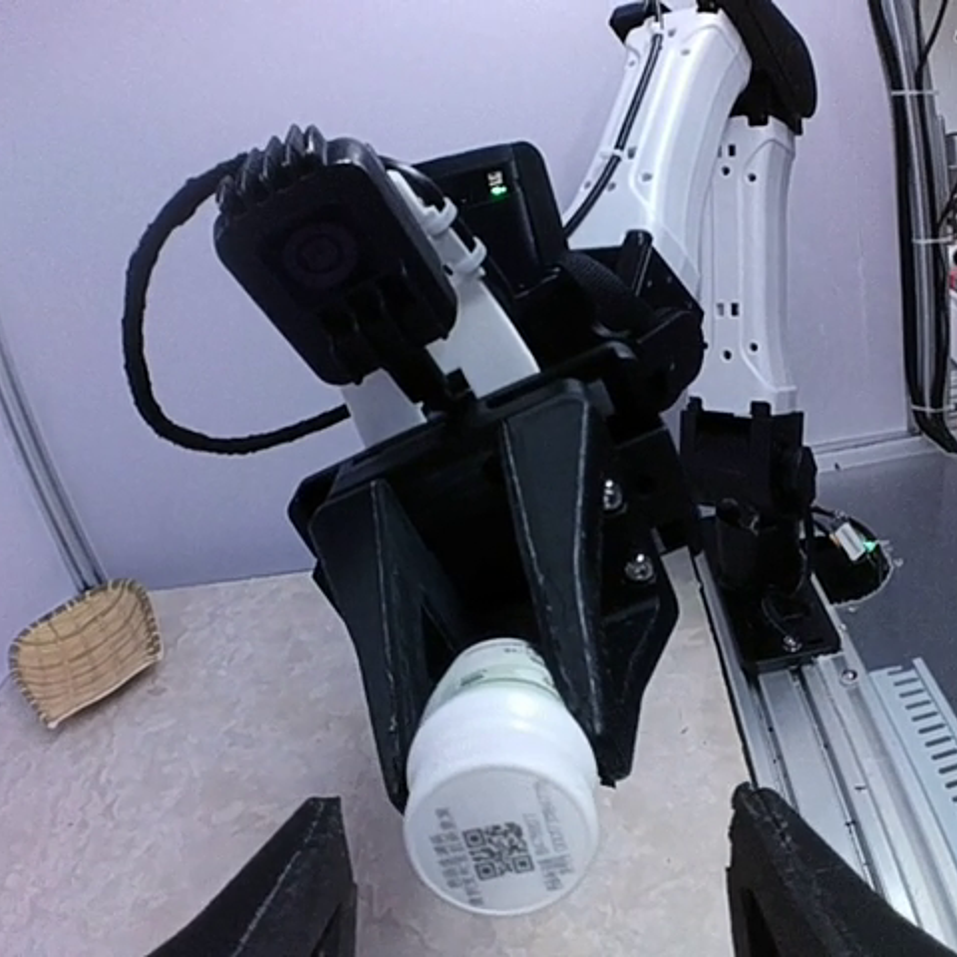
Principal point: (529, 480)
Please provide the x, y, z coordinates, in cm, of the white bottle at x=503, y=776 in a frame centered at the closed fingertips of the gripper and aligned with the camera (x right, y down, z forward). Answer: (-0.5, -1.4, -1.2)
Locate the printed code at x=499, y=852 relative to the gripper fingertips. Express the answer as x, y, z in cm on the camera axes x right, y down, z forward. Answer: (-0.5, -0.3, -1.2)
